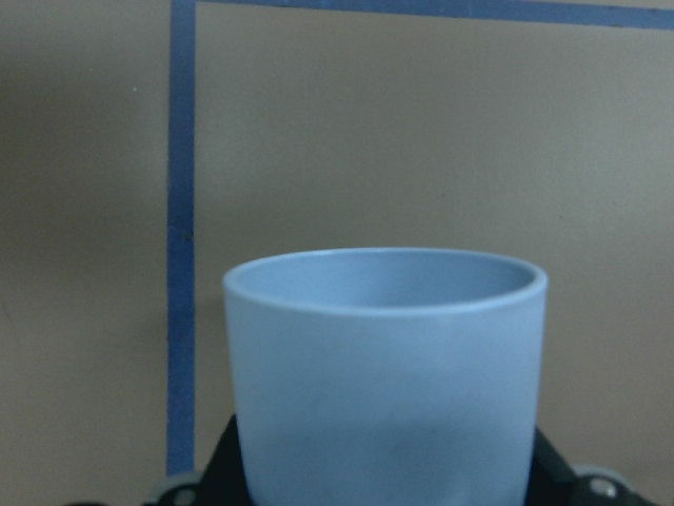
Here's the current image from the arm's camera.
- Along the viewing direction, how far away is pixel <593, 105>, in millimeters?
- Pixel <593, 105> sits about 224 mm away.
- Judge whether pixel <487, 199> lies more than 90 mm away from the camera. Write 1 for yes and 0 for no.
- 1
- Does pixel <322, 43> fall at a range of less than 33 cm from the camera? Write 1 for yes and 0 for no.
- 1
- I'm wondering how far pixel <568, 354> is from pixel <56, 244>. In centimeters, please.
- About 21.2 cm.
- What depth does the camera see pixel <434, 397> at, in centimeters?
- Roughly 12.5 cm.
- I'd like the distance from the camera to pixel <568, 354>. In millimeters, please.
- It's 211 mm away.
